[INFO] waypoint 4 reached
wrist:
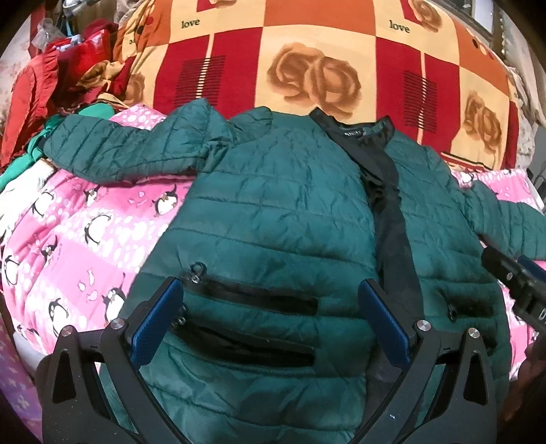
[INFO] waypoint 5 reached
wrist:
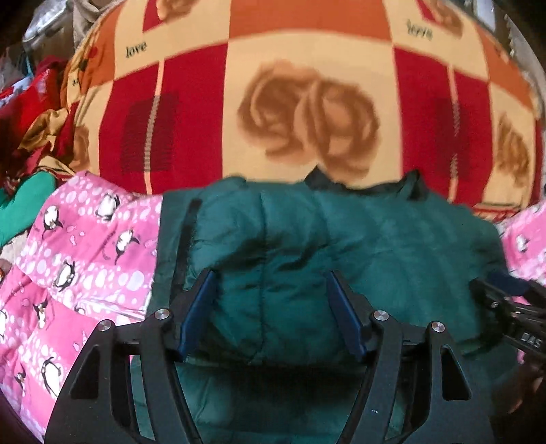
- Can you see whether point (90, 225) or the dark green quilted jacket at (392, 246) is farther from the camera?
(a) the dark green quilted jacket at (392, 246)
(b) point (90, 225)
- b
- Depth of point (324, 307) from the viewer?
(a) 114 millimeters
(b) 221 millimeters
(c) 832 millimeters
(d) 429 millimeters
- a
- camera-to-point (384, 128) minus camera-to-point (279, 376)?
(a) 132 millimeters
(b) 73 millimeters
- a
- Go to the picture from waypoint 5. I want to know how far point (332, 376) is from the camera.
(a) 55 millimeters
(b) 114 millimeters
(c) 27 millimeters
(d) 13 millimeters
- b
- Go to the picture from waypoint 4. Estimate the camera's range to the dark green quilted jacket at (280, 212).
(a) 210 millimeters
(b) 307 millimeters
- a
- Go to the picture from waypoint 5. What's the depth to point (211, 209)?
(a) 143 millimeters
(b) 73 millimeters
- a
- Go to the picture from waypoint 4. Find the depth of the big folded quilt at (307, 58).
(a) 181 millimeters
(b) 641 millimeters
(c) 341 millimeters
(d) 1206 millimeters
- c
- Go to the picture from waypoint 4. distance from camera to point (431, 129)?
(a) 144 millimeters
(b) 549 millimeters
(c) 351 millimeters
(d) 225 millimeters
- c
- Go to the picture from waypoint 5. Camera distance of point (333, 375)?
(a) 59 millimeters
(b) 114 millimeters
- b
